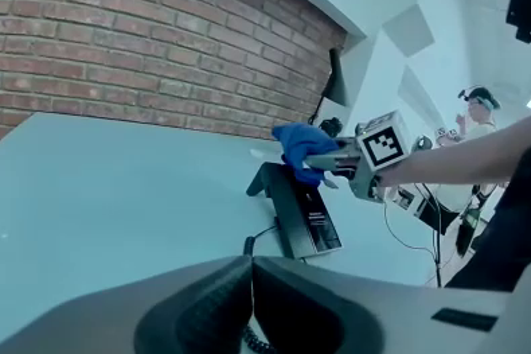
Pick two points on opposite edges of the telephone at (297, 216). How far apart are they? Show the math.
Actual size ≈ 20.0 cm
Opposite edges: (265, 162), (319, 254)
Size in pixels = √((319 - 265)² + (254 - 162)²) = 107 px
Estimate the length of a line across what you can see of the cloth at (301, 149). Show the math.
Actual size ≈ 9.1 cm
Opposite edges: (293, 169), (312, 125)
Size in pixels = √((312 - 293)² + (169 - 125)²) = 48 px
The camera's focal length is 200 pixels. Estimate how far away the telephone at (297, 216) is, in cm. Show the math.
Depth = focal length × actual size / size in pixels = 200 × 20.0 / 107 = 37.4 cm
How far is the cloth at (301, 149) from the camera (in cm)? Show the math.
Depth = focal length × actual size / size in pixels = 200 × 9.1 / 48 = 37.9 cm
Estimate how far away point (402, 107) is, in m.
1.628
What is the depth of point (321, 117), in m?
0.946
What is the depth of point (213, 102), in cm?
77.7
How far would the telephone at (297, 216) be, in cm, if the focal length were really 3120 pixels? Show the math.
Depth = focal length × actual size / size in pixels = 3120 × 20.0 / 107 = 583.2 cm
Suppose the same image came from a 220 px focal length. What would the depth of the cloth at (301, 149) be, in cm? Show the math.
Depth = focal length × actual size / size in pixels = 220 × 9.1 / 48 = 41.7 cm
